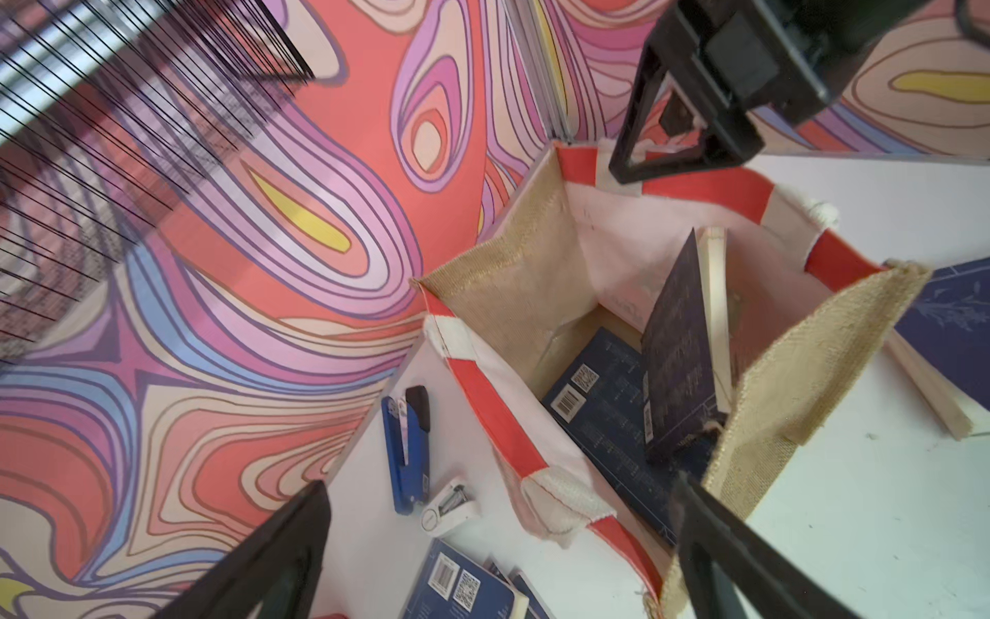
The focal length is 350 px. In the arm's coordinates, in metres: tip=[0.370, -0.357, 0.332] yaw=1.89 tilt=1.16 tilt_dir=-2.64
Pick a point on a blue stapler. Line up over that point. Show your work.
Blue stapler: at (408, 450)
Spot straight below the gripper: (571, 535)
Gap right in the picture ≈ -0.251 m
Gap up in the picture ≈ 0.118 m
Picture right, in the arm's axes = (cos(yaw), sin(yaw)) = (cos(1.89), sin(1.89)) = (-0.314, 0.949)
Picture up, in the arm's axes = (-sin(yaw), cos(yaw)) = (-0.949, -0.314)
Move = gap right × picture right + gap up × picture up = -0.251 × (-0.314, 0.949) + 0.118 × (-0.949, -0.314) = (-0.033, -0.275) m
New position = tip + move = (0.370, -0.357) + (-0.033, -0.275) = (0.337, -0.632) m
Length of the move = √((-0.033)² + (-0.275)²) = 0.277 m
Lined up before moving (within 0.02 m)? 0.277 ≥ 0.02, so no
